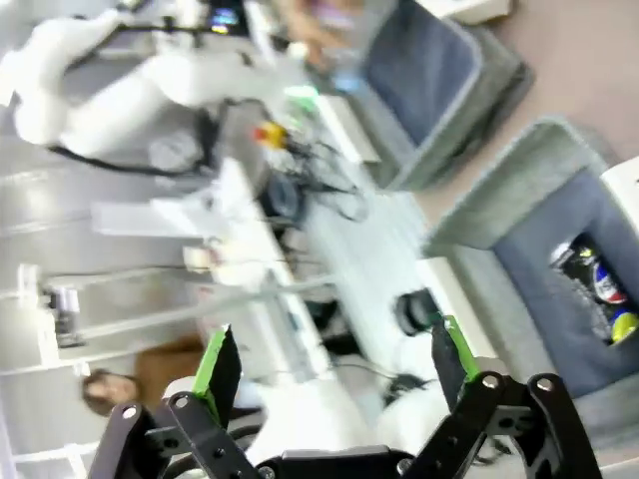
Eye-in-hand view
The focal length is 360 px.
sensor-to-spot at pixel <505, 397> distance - 8.7 cm
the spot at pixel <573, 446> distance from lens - 6.2 cm
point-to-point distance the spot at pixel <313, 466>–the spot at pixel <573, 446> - 6.6 cm
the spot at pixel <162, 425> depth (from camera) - 8.9 cm
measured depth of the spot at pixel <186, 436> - 8.2 cm
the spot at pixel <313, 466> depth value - 7.9 cm
